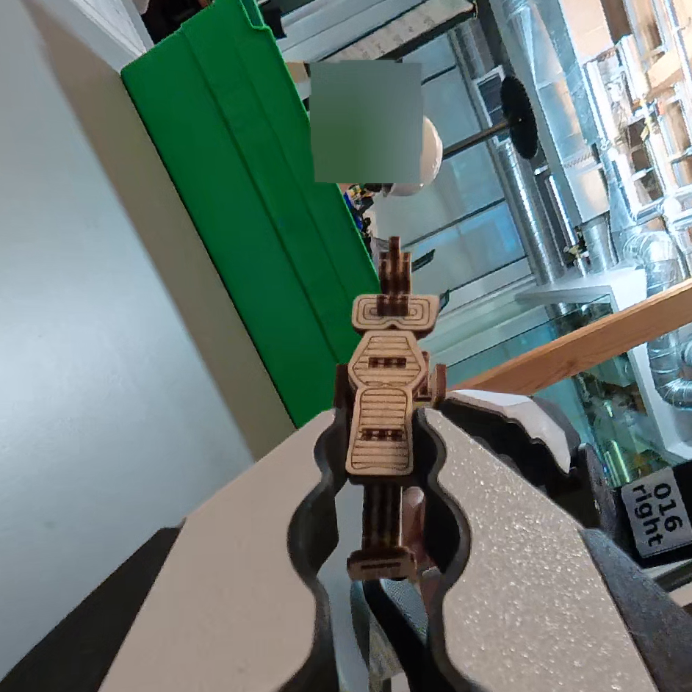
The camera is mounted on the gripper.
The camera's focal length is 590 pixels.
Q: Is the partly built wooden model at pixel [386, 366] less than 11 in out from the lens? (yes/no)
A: Yes.
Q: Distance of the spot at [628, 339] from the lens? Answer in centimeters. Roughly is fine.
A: 288 cm.
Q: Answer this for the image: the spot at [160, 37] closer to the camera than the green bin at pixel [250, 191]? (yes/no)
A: No.
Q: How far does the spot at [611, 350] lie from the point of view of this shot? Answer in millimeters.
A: 2892 mm.
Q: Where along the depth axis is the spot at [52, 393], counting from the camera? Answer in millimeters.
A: 170 mm.
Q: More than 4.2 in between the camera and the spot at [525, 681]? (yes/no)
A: No.
